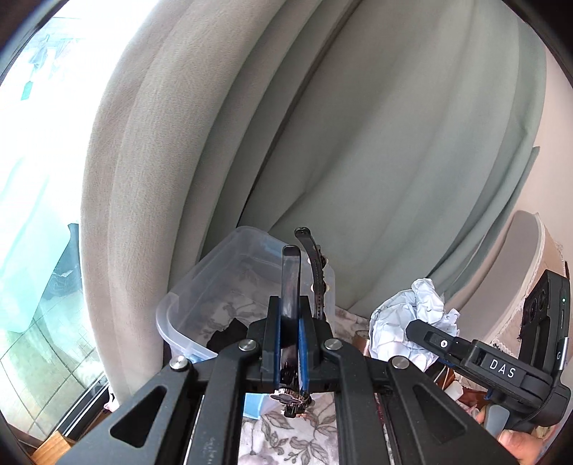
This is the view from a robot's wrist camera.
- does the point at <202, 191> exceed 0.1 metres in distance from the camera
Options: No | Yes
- Yes
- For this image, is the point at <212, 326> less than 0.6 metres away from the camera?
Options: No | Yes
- Yes
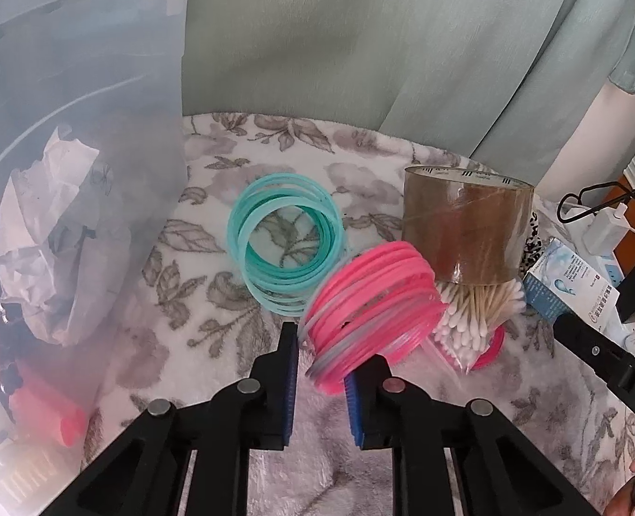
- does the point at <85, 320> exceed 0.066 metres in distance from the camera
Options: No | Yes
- Yes
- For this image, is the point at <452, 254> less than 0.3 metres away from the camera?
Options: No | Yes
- Yes
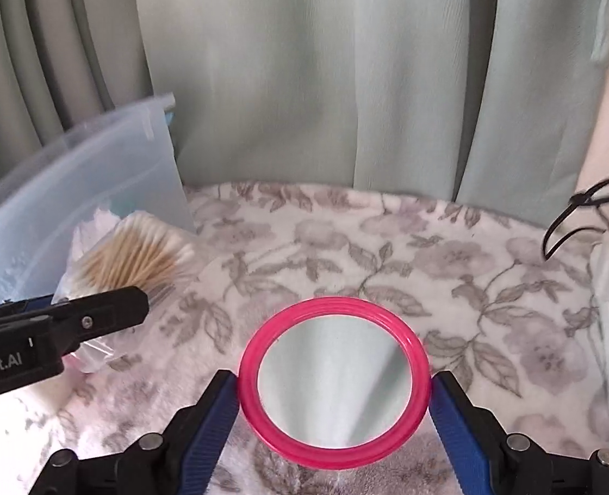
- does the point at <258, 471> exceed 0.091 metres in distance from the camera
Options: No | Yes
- Yes
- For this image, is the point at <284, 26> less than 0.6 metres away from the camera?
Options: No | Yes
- Yes
